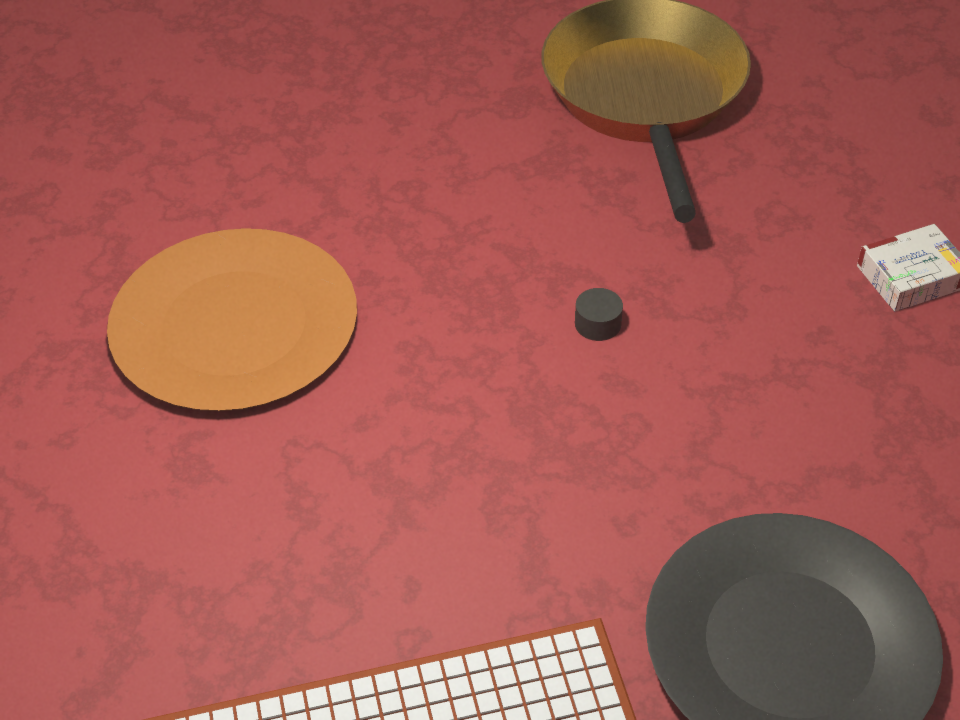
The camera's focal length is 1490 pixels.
- What's the camera depth reading for the spot at (860, 87) in m? No need to be exact.
= 1.7
- If I'm looking through this camera, how far away is the plate at (791, 625) in m? No need to be exact.
= 1.3
- Tell me the distance from the camera to the box at (912, 267). (in m) No need to be exact.
= 1.5
- What's the 3D distance the box at (912, 267) to the plate at (791, 625) in m? No need to be exact.
= 0.4
- Given the spot at (507, 645) and the pan at (647, 75), return the one closer to the camera.
= spot at (507, 645)
